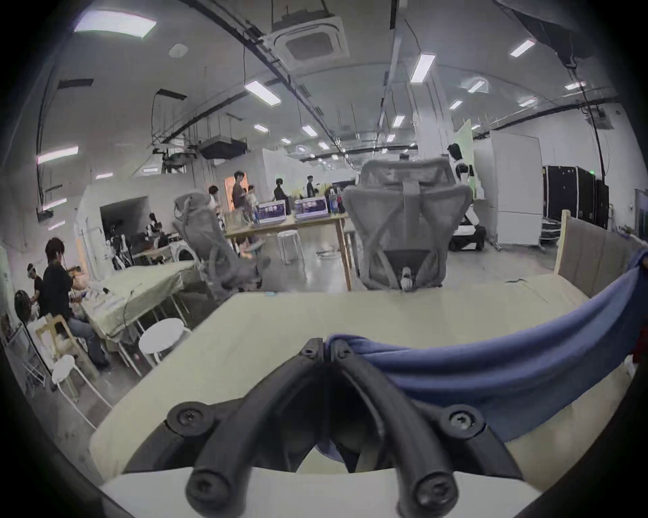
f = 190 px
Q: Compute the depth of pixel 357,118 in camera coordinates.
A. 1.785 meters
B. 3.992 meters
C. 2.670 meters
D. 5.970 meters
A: D
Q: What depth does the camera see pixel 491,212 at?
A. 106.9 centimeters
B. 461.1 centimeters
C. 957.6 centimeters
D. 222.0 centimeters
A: D
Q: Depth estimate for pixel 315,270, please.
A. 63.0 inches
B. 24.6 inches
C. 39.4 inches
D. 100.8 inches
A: D
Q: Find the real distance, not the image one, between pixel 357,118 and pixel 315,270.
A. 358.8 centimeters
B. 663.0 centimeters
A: B
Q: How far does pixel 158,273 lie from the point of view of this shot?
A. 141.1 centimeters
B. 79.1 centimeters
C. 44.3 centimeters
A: A
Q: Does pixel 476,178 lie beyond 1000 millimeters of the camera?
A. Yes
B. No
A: A
